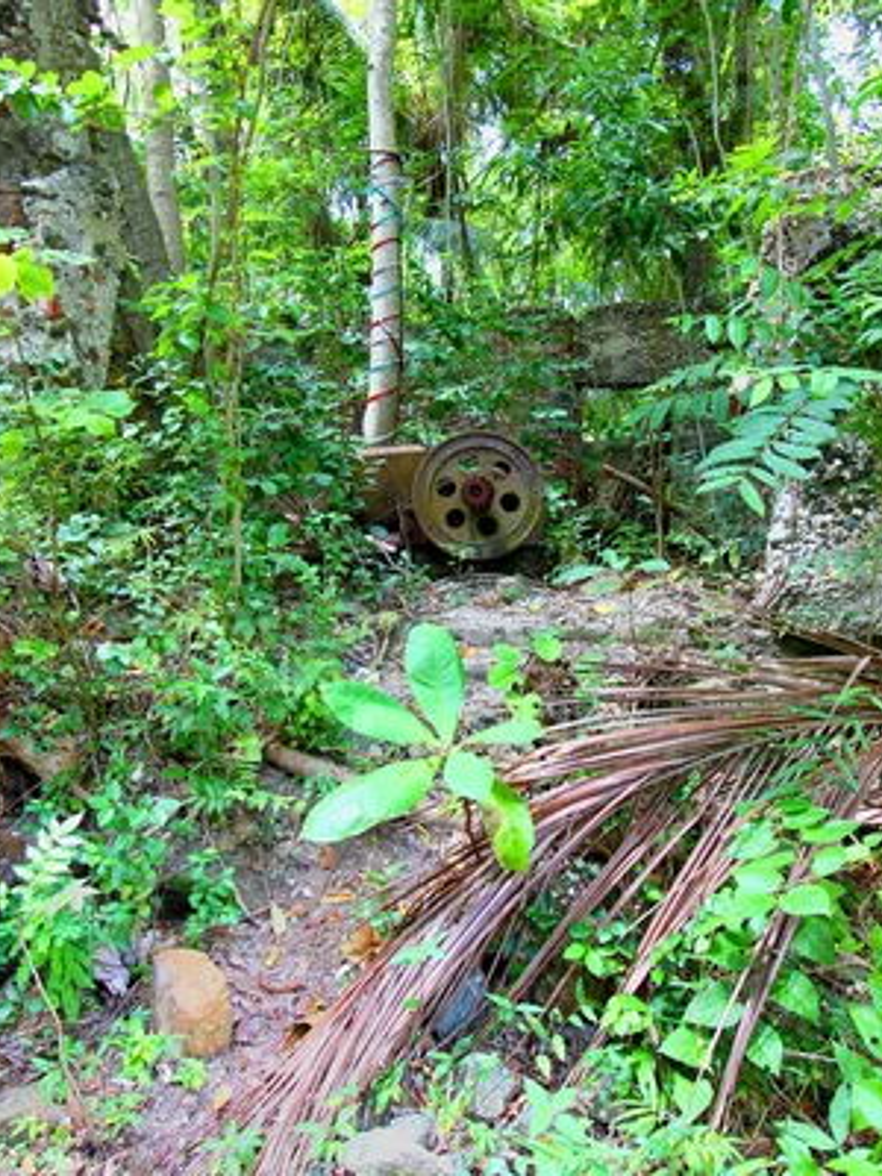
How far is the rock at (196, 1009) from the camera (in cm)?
188.1
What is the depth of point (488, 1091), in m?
1.59
